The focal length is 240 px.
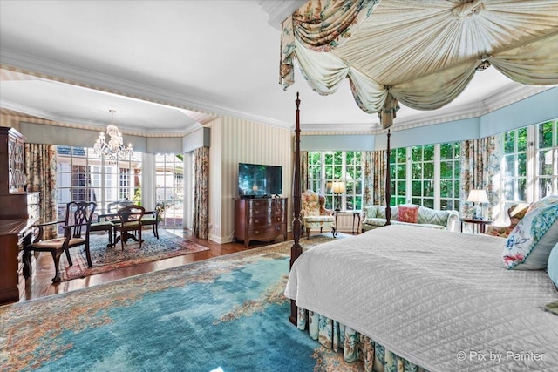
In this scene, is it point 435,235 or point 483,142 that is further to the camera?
point 483,142

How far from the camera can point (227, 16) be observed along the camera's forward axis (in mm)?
2146

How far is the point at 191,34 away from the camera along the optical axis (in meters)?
2.40

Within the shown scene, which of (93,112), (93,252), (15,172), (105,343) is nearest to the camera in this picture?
(105,343)

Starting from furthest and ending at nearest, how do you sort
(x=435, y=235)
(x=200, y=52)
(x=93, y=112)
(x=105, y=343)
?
(x=93, y=112), (x=200, y=52), (x=435, y=235), (x=105, y=343)

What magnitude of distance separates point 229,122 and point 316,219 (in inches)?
106

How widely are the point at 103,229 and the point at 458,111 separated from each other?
6.95 m

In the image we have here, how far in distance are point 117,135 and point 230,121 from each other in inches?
89.5

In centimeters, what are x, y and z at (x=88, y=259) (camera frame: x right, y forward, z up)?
(-269, 337, -103)

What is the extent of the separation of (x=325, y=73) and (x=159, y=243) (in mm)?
4359

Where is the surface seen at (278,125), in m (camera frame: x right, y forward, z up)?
(-0.01, 5.77, 1.47)

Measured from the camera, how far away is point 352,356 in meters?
1.59

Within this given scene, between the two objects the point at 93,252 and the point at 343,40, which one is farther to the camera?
the point at 93,252

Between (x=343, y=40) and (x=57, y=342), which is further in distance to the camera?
(x=57, y=342)

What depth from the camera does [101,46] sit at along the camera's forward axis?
2613 millimetres

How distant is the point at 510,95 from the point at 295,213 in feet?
13.3

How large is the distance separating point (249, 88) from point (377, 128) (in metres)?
3.57

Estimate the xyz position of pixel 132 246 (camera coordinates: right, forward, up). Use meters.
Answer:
(-2.75, 4.48, -1.14)

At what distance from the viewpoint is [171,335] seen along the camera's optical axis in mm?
1867

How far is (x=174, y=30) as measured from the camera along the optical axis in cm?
233

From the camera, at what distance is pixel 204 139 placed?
513cm

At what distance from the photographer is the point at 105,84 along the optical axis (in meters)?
3.36

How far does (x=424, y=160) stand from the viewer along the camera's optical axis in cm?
526
